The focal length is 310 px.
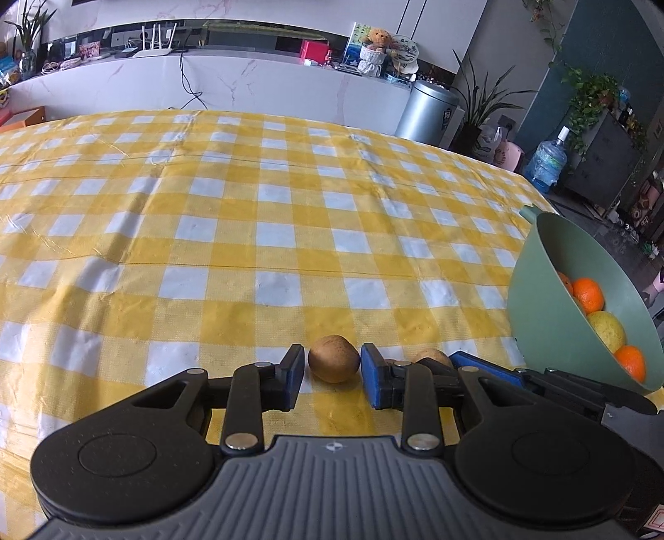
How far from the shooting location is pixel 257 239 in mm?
230

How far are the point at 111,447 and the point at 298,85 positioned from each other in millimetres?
1655

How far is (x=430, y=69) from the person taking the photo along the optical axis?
157.9cm

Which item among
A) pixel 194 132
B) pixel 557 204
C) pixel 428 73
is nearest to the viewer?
pixel 194 132

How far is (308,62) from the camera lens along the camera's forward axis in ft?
4.354

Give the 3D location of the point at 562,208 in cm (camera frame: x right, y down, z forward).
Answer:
(185.1, -55.7, 196.7)

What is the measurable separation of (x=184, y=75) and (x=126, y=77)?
1.066 ft

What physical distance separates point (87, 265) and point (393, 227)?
10.30 inches

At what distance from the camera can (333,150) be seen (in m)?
0.369

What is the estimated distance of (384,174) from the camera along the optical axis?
1.187 feet

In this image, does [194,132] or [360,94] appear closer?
[194,132]

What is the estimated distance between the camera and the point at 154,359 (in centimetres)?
14.7

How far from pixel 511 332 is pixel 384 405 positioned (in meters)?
0.188

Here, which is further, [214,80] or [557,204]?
[557,204]

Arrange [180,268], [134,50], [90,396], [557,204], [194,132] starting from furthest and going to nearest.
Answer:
[557,204] > [134,50] > [194,132] > [180,268] > [90,396]

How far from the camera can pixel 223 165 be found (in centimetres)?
28.8

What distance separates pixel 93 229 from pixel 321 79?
4.984 feet

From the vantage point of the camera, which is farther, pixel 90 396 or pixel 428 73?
pixel 428 73

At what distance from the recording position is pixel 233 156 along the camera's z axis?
30.4cm

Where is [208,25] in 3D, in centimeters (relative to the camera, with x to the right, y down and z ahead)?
(-68.2, -137.5, 116.3)

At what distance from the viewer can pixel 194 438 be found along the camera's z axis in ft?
0.187

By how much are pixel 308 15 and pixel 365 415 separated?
185.8cm

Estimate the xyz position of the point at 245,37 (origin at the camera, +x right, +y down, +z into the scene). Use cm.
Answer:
(-48.8, -133.2, 129.0)
